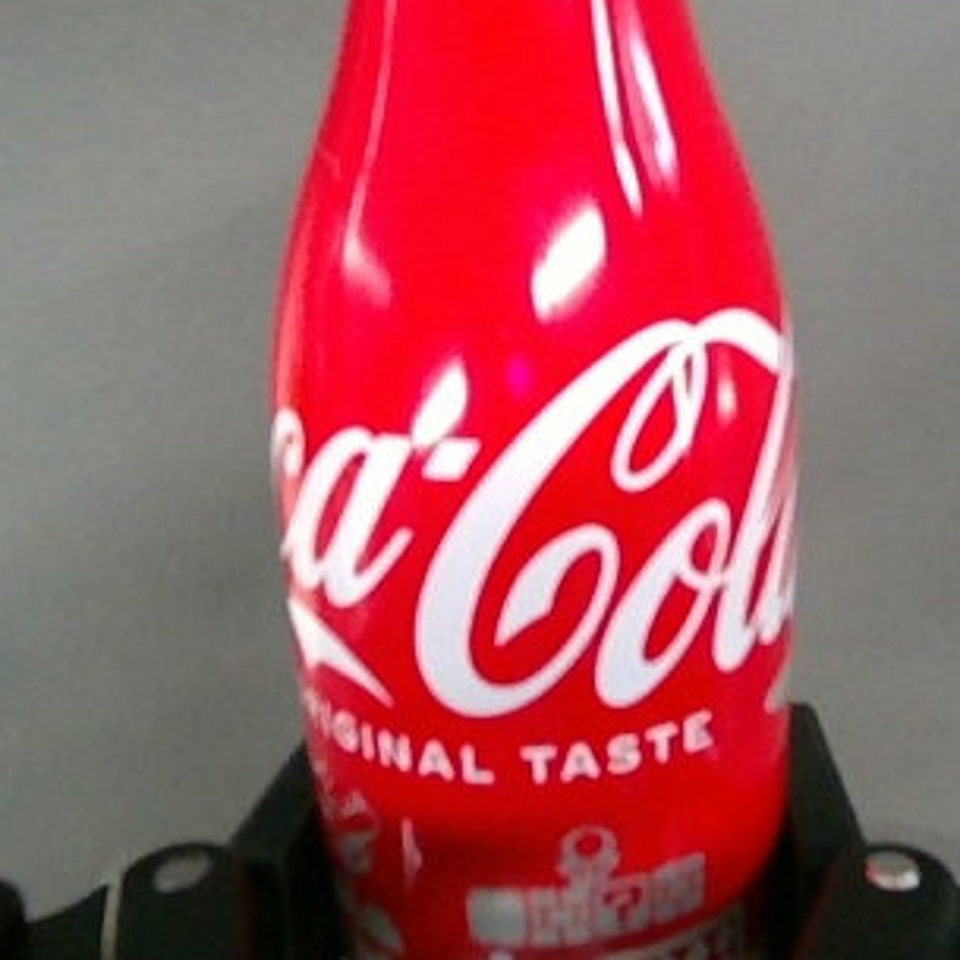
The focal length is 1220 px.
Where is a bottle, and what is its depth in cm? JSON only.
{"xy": [536, 429], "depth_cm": 10.2}
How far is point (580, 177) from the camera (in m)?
0.103
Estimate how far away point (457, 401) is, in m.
0.103
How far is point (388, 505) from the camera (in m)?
0.106
